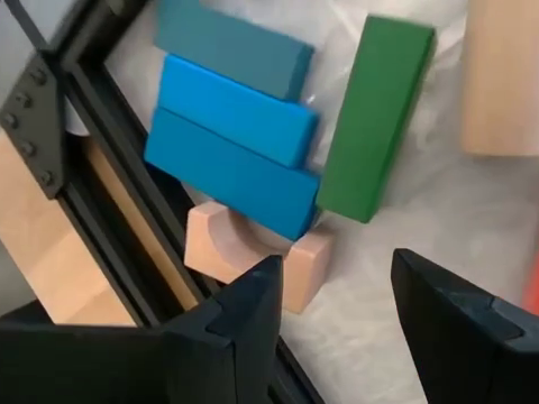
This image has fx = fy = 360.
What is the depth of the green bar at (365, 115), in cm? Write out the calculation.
Physical size ≈ 2.4 cm
Endpoints: (342, 109), (407, 128)
Size in pixels = √((407 − 342)² + (128 − 109)²) = 68 px
Distance = focal length × physical size ÷ size in pixels = 360 × 2.4 ÷ 68 = 12.7 cm
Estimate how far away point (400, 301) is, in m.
0.10
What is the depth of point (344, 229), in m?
0.17
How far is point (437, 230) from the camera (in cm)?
14.8
